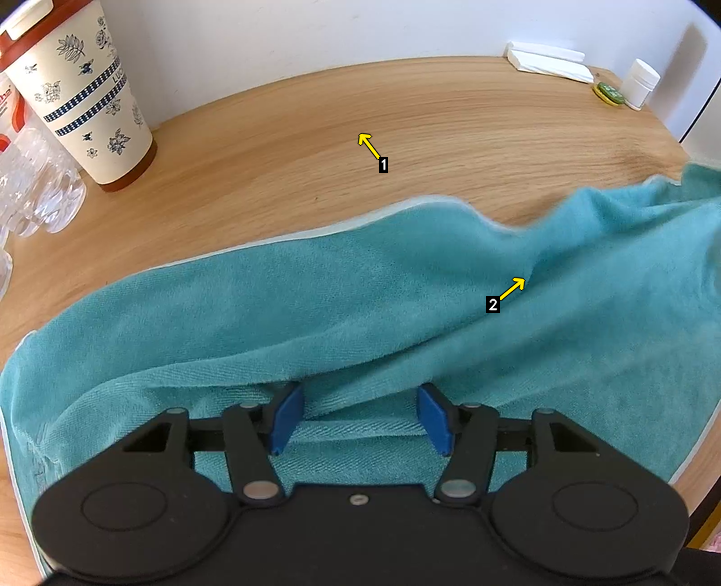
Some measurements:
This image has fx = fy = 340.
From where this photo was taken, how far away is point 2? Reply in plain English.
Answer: The camera is separated from point 2 by 18.1 centimetres.
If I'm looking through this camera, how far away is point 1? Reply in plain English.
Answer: Measured from the camera, point 1 is 24.2 centimetres away.
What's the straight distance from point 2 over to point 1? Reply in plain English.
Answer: Point 1 lies at a distance from point 2 of about 16.0 centimetres.
